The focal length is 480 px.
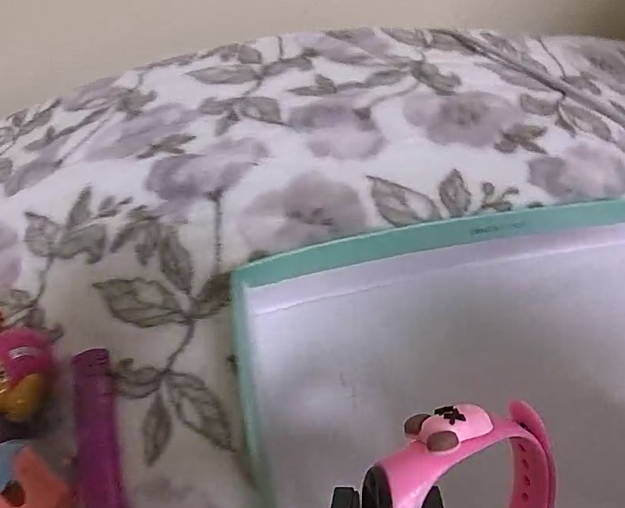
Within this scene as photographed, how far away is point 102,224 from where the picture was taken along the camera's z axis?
257 mm

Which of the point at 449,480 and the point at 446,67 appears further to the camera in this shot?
the point at 446,67

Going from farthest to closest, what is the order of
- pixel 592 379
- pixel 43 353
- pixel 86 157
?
pixel 86 157 > pixel 43 353 > pixel 592 379

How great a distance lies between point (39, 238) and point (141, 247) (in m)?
0.081

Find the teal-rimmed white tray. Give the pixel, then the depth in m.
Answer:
(460, 234), 0.195 m

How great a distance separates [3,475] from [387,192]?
0.732ft

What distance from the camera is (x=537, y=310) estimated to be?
192 mm

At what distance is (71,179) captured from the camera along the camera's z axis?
285 millimetres

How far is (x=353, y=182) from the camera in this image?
250mm

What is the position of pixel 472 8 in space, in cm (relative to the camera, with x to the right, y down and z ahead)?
(12.5, -22.3, 36.2)

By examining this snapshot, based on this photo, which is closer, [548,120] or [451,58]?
[548,120]

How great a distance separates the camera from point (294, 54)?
1.108 ft

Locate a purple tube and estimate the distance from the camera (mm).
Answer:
[99,436], 176 mm

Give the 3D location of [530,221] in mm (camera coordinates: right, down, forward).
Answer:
(94, -18, 195)

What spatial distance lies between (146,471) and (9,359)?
0.081m

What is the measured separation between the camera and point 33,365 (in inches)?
7.28

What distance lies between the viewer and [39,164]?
1.019 feet

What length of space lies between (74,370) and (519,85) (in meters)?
0.317

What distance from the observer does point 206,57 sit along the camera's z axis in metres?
0.354
